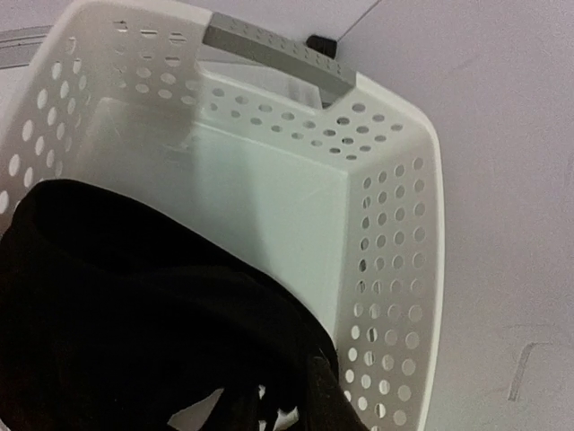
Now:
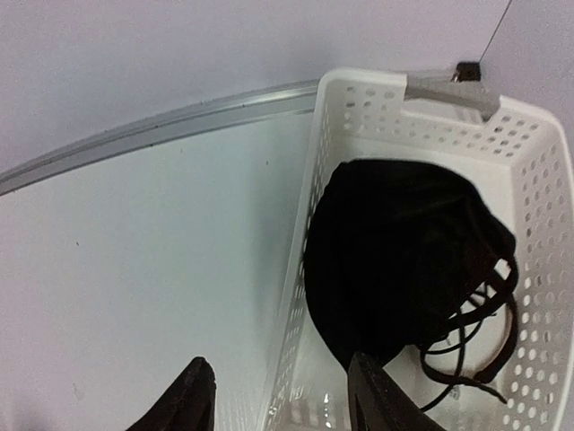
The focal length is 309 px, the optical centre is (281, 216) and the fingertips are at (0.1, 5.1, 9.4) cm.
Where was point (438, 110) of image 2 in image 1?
[256, 77]
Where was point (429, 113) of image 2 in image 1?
[241, 79]
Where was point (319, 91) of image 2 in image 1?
[60, 18]
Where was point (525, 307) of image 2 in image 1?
[349, 363]
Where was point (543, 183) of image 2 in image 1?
[395, 205]
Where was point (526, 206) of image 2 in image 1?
[365, 229]
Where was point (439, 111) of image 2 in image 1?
[258, 79]
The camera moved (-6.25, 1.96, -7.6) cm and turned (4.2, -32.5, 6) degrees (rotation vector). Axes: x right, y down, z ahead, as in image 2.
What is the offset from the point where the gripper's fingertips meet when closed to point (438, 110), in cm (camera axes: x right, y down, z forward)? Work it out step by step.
Same point in image 1: (256, 77)
Lens distortion: too large to triangulate
Depth by eye ≈ 21.5 cm
Right of the camera ≈ 12.5 cm
Down from the camera ≈ -8.4 cm
Offset = (right, down, depth) − fingertips = (12.5, -8.4, 21.5) − (0.1, 5.1, 9.4) = (12.4, -13.5, 12.1) cm
Would the fingertips close on that exact spot? no
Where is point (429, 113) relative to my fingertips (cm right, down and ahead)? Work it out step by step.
Same point in image 1: (241, 79)
Lens distortion: too large to triangulate
Depth by eye ≈ 22.1 cm
Right of the camera ≈ 12.0 cm
Down from the camera ≈ -8.3 cm
Offset = (right, down, depth) − fingertips = (12.0, -8.3, 22.1) − (0.1, 5.1, 9.4) = (11.9, -13.4, 12.7) cm
Would the fingertips close on that exact spot? no
